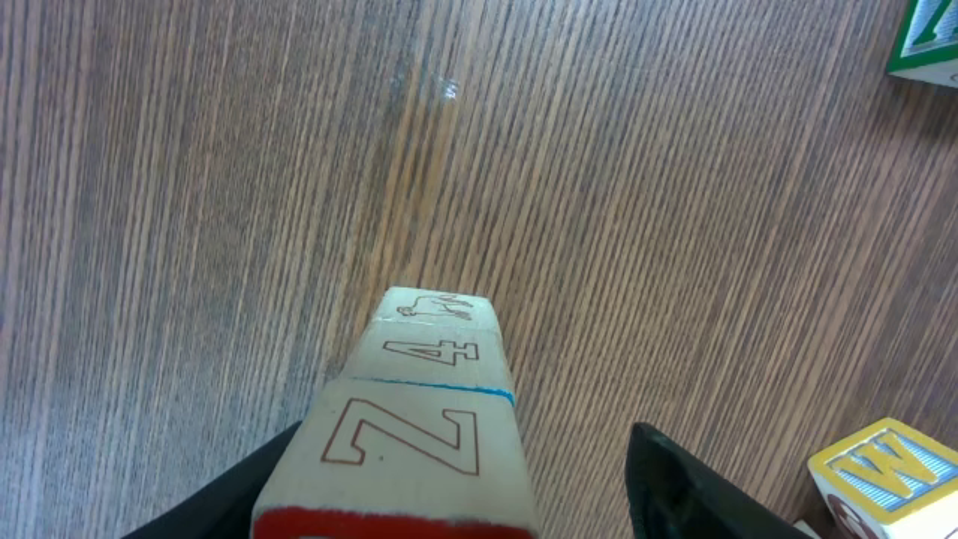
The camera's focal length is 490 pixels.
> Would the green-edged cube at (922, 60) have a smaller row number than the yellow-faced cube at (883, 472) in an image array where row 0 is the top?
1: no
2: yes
2
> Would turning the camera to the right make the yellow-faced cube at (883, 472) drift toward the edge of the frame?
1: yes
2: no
2
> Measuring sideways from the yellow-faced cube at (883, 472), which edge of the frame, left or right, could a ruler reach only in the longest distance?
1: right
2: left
2
